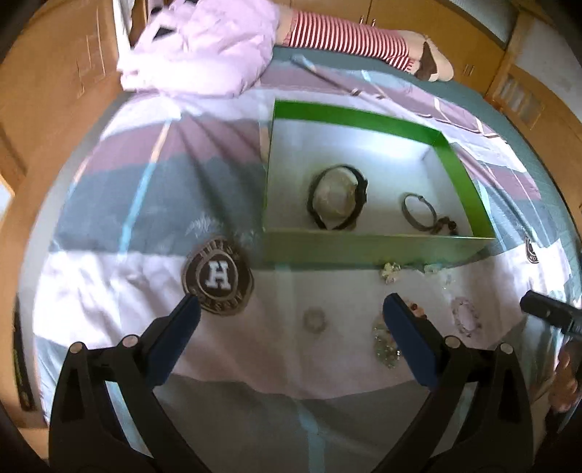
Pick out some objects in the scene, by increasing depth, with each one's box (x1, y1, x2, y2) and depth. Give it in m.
1. black bracelet: [307, 164, 368, 230], 0.237 m
2. black bracelet: [402, 193, 458, 235], 0.271 m
3. green and white box: [263, 101, 495, 266], 0.336 m

